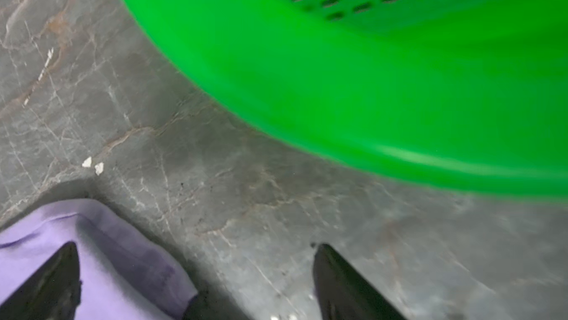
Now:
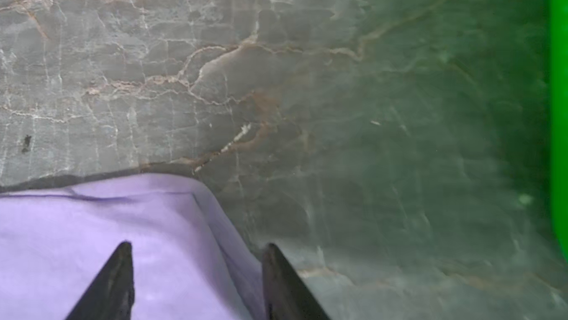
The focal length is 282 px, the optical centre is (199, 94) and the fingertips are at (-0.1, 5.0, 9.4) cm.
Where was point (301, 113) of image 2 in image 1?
[85, 21]
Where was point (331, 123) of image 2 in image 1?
[107, 19]
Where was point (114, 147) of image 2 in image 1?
out of view
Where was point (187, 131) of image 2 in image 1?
[10, 77]
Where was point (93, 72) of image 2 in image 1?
out of view
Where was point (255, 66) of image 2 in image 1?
[44, 2]
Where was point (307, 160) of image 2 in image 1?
[98, 54]
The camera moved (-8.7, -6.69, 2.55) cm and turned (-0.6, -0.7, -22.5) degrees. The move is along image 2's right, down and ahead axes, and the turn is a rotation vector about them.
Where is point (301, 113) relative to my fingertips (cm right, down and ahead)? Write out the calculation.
Same point in image 1: (85, 21)
Lens distortion: small
With the camera's turn undone = (85, 21) rotated by (0.6, 0.7, 22.5) degrees = (126, -19)
Shift in x = 126 - 301 = -175 px
Pixels from centre = 126 - 199 = -73 px
Depth = (focal length * move right - pixels from centre * move ahead) / shift = (282 * (-8.7) - (-73) * 2.55) / (-175) = (-2453.4 - (-186.15)) / (-175) = -2267.25 / (-175) = 13.0 cm
Right of the camera = (x - centre x) * depth / focal length = (301 - 199) * 13.0 / 282 = 4.7 cm
Down from the camera = (y - centre y) * depth / focal length = (113 - 94) * 13.0 / 282 = 0.9 cm
From the fingertips = (right, down, depth) - fingertips = (4.7, 0.9, 13.0) - (-0.1, 5.0, 9.4) = (4.8, -4.1, 3.6) cm
Would closing now pinch that exact spot? no
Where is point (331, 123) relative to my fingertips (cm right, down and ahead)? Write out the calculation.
Same point in image 1: (107, 19)
Lens distortion: small
With the camera's turn undone = (107, 19) rotated by (0.6, 0.7, 22.5) degrees = (147, -13)
Shift in x = 147 - 331 = -184 px
Pixels from centre = 147 - 199 = -52 px
Depth = (focal length * move right - pixels from centre * move ahead) / shift = (282 * (-8.7) - (-52) * 2.55) / (-184) = (-2453.4 - (-132.6)) / (-184) = -2320.8 / (-184) = 12.6 cm
Right of the camera = (x - centre x) * depth / focal length = (331 - 199) * 12.6 / 282 = 5.9 cm
Down from the camera = (y - centre y) * depth / focal length = (123 - 94) * 12.6 / 282 = 1.3 cm
From the fingertips = (right, down, depth) - fingertips = (5.9, 1.3, 12.6) - (-0.1, 5.0, 9.4) = (6.0, -3.7, 3.2) cm
Would closing now pinch that exact spot? no
